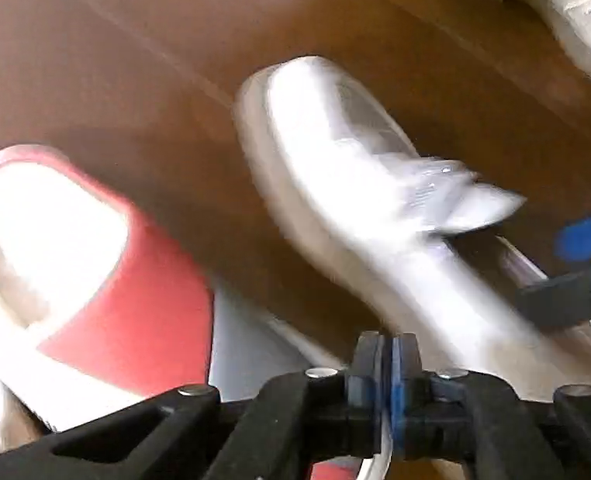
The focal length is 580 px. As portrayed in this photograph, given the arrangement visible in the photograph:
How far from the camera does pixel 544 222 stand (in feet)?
0.992

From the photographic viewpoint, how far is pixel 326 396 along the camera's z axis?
107mm

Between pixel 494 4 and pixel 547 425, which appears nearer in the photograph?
pixel 547 425

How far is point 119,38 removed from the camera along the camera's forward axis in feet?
1.100

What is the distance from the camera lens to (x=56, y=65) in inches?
12.95

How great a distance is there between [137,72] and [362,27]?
141 mm

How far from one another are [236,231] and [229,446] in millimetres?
224

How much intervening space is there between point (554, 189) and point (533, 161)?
21 millimetres

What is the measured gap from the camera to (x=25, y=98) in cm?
32.2

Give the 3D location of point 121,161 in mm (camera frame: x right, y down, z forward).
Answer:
(-99, -43, 311)

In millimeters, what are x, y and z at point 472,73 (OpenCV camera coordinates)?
(107, -103, 331)

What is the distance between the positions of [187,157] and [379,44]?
0.442ft

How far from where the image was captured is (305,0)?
346 mm

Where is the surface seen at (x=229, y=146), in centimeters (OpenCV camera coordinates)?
(-3.7, -5.1, 31.6)

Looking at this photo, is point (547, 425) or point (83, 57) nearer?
point (547, 425)

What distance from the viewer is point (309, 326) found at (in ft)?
0.942

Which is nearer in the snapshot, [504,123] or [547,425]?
[547,425]

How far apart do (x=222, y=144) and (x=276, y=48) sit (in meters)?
0.070

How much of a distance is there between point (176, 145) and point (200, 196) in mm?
34

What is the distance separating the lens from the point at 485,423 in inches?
3.25

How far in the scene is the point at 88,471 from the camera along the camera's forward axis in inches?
2.82
